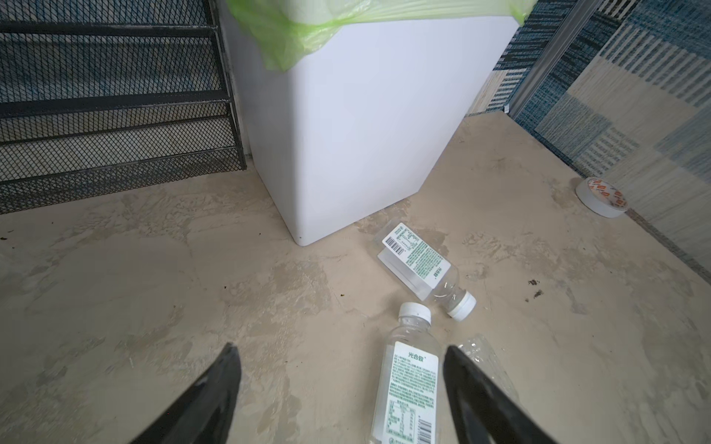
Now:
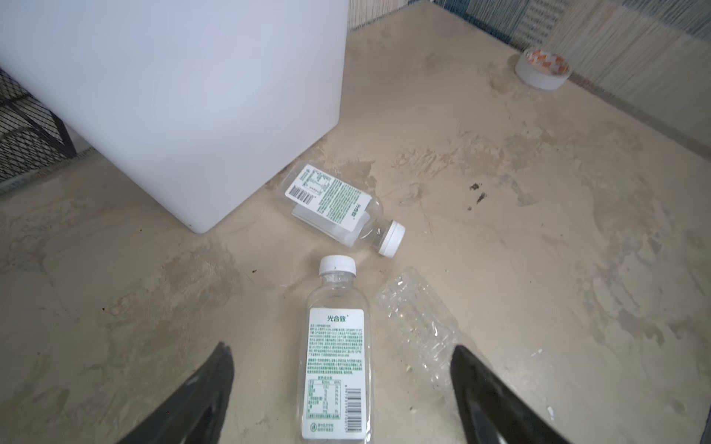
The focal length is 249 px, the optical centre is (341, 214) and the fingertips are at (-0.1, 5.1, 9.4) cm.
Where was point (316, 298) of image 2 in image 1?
[395, 334]
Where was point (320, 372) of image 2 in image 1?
[399, 397]
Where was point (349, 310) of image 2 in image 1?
[427, 354]
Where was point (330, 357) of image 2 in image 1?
[407, 388]
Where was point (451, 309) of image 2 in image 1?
[513, 382]
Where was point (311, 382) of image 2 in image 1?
[391, 403]
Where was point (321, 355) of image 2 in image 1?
[400, 383]
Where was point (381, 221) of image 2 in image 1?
[456, 287]
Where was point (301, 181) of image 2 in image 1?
[395, 235]
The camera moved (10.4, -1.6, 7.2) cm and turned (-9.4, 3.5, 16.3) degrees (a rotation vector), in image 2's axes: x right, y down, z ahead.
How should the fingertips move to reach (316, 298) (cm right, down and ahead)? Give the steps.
In image 1: (395, 334)
Lens distortion: small
Without the rotation = (395, 334) rotated by (9.4, -3.5, -16.3) degrees = (401, 270)
Disparity in x = 401 − 316 = 85 px
Pixels from centre = 401 − 341 = 60 px
Depth = (focal length × move right − pixels from centre × move ahead) ÷ disparity = (249 × 10.4 − 60 × 7.2) ÷ 85 = (2589.6 − 432) ÷ 85 = 2157.6 ÷ 85 = 25.4 cm
Right of the camera ≈ -2.6 cm
Down from the camera ≈ 8.0 cm
Offset = (right, down, depth) − fingertips = (-2.6, 8.0, 25.4) − (-0.1, 5.1, 9.4) = (-2.5, 2.9, 16.0) cm
Would the fingertips close on that exact spot? no
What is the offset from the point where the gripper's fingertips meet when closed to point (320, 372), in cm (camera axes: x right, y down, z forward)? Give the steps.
In image 1: (399, 397)
Lens distortion: small
Without the rotation = (399, 397) rotated by (9.4, -3.5, -16.3) degrees = (417, 320)
Disparity in x = 417 − 320 = 97 px
Pixels from centre = 417 − 341 = 76 px
Depth = (focal length × move right − pixels from centre × move ahead) ÷ disparity = (249 × 10.4 − 76 × 7.2) ÷ 97 = (2589.6 − 547.2) ÷ 97 = 2042.4 ÷ 97 = 21.1 cm
Right of the camera ≈ -1.8 cm
Down from the camera ≈ 12.6 cm
Offset = (right, down, depth) − fingertips = (-1.8, 12.6, 21.1) − (-0.1, 5.1, 9.4) = (-1.7, 7.5, 11.7) cm
Would the fingertips close on that exact spot? no
